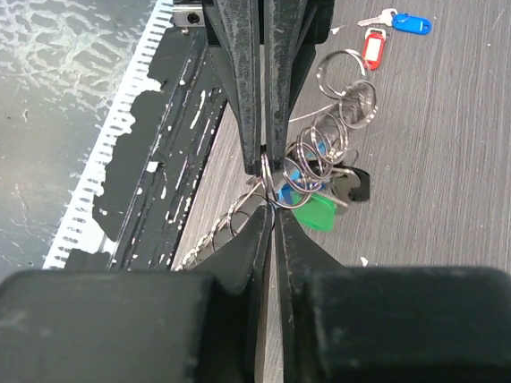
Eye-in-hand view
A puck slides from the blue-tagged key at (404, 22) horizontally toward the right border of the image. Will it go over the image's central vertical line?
no
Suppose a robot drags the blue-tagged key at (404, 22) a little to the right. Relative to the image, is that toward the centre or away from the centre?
away from the centre
